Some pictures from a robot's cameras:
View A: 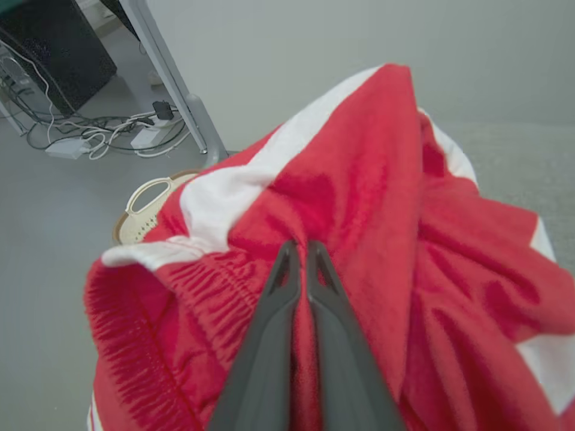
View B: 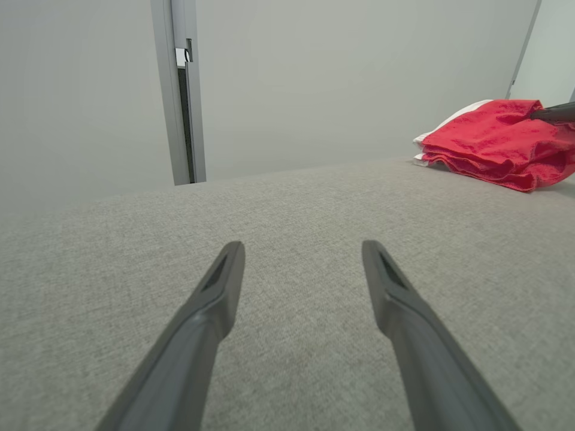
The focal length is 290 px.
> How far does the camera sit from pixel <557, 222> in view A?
Approximately 160 mm
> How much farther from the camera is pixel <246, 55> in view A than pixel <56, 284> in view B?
439 mm
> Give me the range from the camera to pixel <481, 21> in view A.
Approximately 403 mm
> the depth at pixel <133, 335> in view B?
Approximately 119 mm
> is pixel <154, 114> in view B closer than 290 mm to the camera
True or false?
False
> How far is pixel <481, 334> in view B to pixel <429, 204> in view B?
Approximately 150 mm
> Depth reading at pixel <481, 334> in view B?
Approximately 125 mm
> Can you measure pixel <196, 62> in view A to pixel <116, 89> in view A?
Approximately 1150 mm
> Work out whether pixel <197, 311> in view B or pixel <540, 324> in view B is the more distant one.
Pixel <540, 324> in view B
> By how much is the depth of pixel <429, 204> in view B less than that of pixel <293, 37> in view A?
268 mm
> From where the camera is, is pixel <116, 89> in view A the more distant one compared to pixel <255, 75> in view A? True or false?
True
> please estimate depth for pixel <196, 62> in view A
Approximately 635 mm
